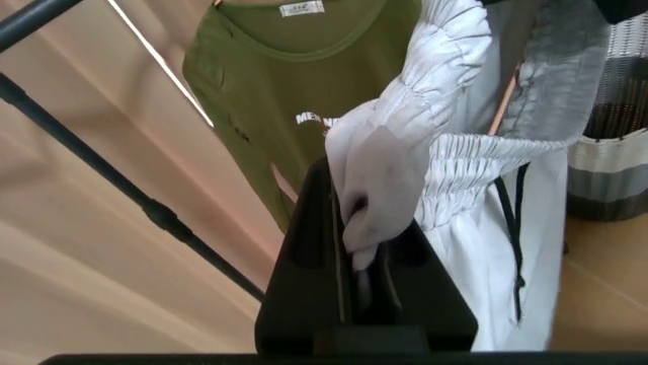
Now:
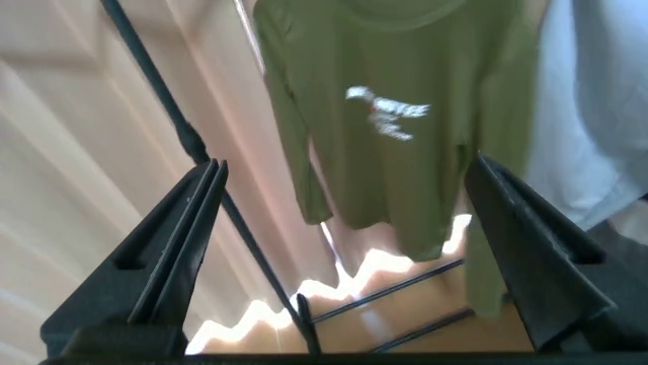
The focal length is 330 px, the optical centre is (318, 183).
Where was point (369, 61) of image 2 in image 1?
[305, 88]
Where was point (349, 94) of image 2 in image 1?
[299, 121]
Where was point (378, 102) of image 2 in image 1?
[327, 121]
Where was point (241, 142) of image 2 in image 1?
[212, 191]
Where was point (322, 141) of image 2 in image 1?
[288, 168]
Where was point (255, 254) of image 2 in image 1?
[261, 293]
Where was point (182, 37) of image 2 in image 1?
[123, 114]
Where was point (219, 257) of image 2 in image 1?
[227, 303]
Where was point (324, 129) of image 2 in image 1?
[286, 157]
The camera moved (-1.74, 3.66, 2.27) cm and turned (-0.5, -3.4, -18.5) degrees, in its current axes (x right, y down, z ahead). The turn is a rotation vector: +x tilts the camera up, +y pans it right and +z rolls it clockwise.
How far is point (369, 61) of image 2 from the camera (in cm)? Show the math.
Match in image 1: (305, 88)
Lens distortion: small
With the camera's turn undone = (305, 88) rotated by (0.5, 3.4, 18.5) degrees = (356, 89)
Parallax in y = 89 - 61 = 28 px
Pixels from centre = 89 - 183 = -94 px
Depth = (focal length * move down - pixels from centre * move ahead) / parallax = (330 * 3.66 - (-94) * 2.27) / 28 = (1207.8 - (-213.38)) / 28 = 1421.18 / 28 = 50.8 cm
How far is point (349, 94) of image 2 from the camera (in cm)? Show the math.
Match in image 1: (299, 121)
Lens distortion: small
With the camera's turn undone = (299, 121) rotated by (0.5, 3.4, 18.5) degrees = (339, 118)
Parallax in y = 118 - 94 = 24 px
Pixels from centre = 118 - 183 = -65 px
Depth = (focal length * move down - pixels from centre * move ahead) / parallax = (330 * 3.66 - (-65) * 2.27) / 24 = (1207.8 - (-147.55)) / 24 = 1355.35 / 24 = 56.5 cm
